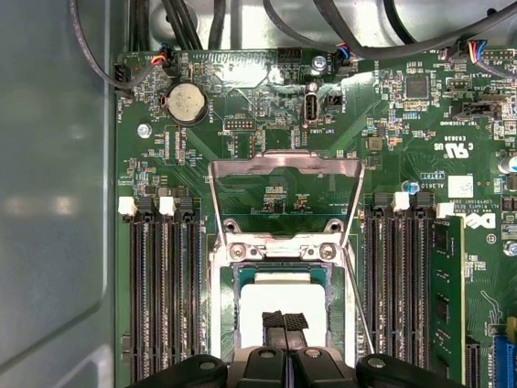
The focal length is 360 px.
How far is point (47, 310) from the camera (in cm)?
14.1
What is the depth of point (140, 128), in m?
0.196
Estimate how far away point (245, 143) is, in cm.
19.5
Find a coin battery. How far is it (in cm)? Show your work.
Position in the image: (188, 102)
Edge pixels: (186, 83), (186, 124)
Span in pixels = 124 − 83 = 41 px
Real span ≈ 2.2 cm
Depth = focal length × real span / span in pixels = 360 × 2.2 / 41 = 19.3 cm
